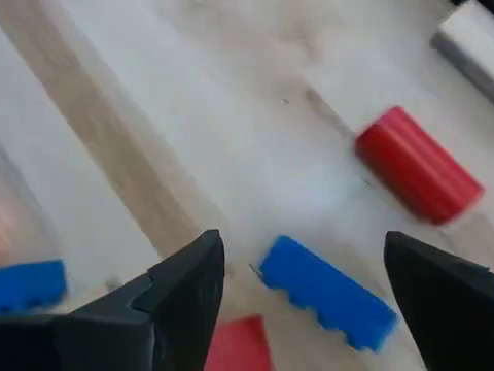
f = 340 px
(1) From the camera's viewpoint, on which side of the blue block at (8, 290) is the red block at (431, 183) not located: right or left? Answer in JSON.
Solution: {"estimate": "left"}
(2) If the blue block at (8, 290) and the red block at (431, 183) traded places in a tray, with the blue block at (8, 290) moving to where the red block at (431, 183) is, which way in the image would the blue block at (8, 290) move, right or left? Answer in JSON.
Solution: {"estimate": "right"}
